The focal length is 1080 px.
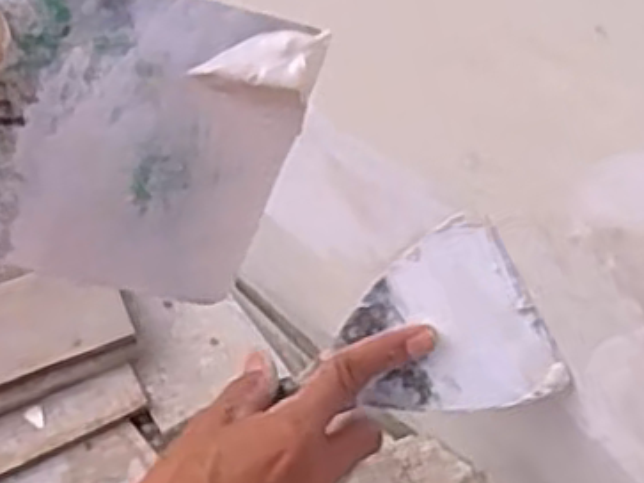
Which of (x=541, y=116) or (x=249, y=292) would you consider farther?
(x=249, y=292)

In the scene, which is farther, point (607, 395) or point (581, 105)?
point (607, 395)

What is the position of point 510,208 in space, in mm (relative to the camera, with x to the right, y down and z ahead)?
(84, -15, 482)

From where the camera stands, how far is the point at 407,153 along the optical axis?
0.518 m

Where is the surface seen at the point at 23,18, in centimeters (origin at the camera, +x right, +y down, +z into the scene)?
(-6.4, -4.8, 22.9)

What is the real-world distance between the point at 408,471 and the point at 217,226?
1.348 ft

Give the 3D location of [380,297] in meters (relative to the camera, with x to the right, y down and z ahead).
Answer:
(0.028, 0.027, 0.521)

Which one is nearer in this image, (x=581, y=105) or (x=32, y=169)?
(x=32, y=169)

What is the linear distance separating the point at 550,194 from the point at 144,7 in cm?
26.7

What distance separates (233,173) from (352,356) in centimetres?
26.6

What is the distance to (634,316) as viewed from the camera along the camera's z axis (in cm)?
46.5

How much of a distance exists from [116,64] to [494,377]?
331 millimetres

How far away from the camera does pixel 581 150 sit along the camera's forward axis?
43.7 cm

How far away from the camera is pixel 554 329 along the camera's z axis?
1.653 ft

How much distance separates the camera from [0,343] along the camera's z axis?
2.143 feet

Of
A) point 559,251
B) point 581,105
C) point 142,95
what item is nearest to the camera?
point 142,95

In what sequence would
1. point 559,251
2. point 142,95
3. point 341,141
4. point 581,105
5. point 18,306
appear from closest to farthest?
point 142,95, point 581,105, point 559,251, point 341,141, point 18,306

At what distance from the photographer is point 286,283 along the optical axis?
0.718 metres

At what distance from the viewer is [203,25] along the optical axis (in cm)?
23.7

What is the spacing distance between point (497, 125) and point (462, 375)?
13.1 cm

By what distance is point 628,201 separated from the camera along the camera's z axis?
0.432m

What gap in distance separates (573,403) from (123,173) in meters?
0.331

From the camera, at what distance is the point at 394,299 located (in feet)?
1.711
